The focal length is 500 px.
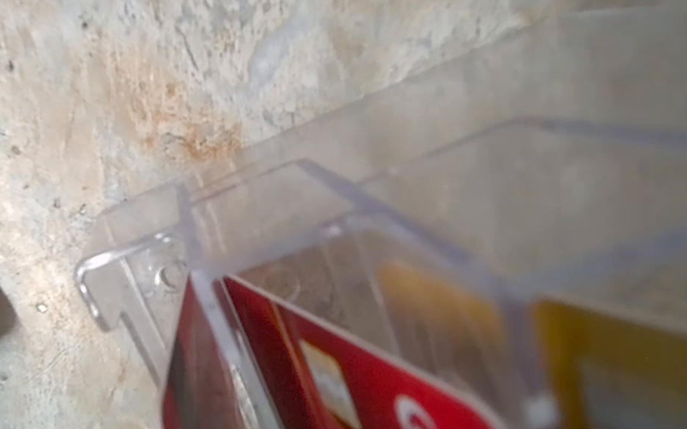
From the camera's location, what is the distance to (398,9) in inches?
4.05

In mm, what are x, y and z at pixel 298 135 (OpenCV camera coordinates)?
(-11, -15, 105)

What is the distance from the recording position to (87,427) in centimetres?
11.7

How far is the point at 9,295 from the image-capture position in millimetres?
103

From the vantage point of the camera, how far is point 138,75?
3.76 inches

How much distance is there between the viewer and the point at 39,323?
107mm

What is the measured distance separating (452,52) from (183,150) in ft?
0.19

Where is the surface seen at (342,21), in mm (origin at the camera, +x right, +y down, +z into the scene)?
(-2, -36, 101)

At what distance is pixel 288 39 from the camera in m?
0.10

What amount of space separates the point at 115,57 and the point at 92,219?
0.112ft

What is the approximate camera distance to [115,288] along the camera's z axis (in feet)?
0.35

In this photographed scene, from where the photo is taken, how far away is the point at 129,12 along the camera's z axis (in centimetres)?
9.2
